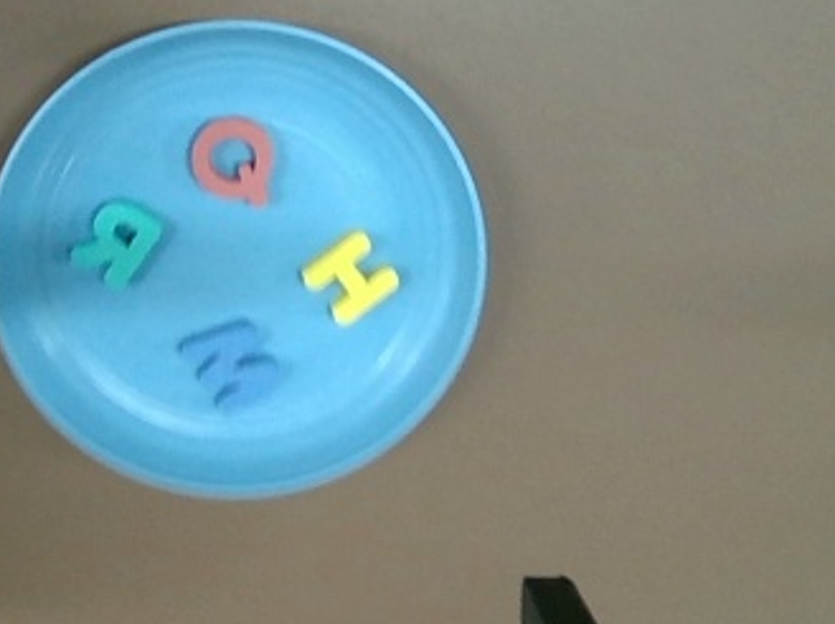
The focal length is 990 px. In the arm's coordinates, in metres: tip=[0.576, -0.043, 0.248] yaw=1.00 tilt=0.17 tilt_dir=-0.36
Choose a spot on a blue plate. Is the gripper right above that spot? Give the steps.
Blue plate: at (234, 237)
Where the gripper would land: (244, 209)
Gap right in the picture ≈ -0.004 m
Gap up in the picture ≈ -0.012 m
Picture right, in the arm's axes = (cos(yaw), sin(yaw)) = (cos(1.00), sin(1.00)) = (0.540, 0.841)
Picture up, in the arm's axes = (-sin(yaw), cos(yaw)) = (-0.841, 0.540)
Move = gap right * picture right + gap up * picture up = -0.004 * (0.540, 0.841) + (-0.012) * (-0.841, 0.540) = (0.008, -0.010) m
Target = tip + move = (0.576, -0.043) + (0.008, -0.010) = (0.584, -0.053) m
Distance to move = sqrt(0.008^2 + (-0.010)^2) = 0.013 m
Lined up (within 0.02 m)? 0.013 < 0.02, so yes
